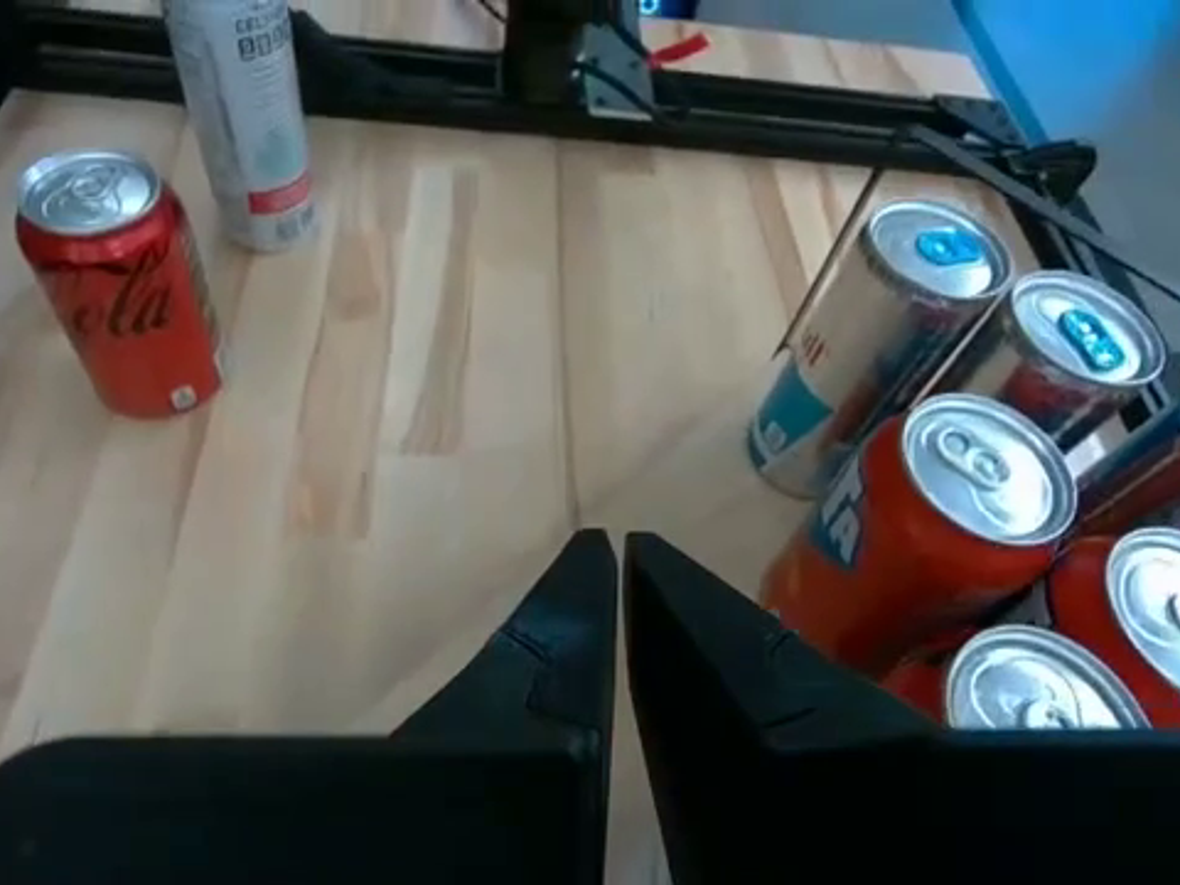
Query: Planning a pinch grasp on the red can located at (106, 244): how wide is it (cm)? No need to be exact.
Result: About 6 centimeters.
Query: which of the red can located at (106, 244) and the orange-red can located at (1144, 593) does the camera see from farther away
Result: I think the red can.
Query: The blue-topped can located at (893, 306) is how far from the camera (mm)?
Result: It's about 277 millimeters away.
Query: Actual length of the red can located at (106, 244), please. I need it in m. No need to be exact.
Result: 0.13 meters.
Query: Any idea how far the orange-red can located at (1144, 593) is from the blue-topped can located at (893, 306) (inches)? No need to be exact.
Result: About 5 inches, straight-line.
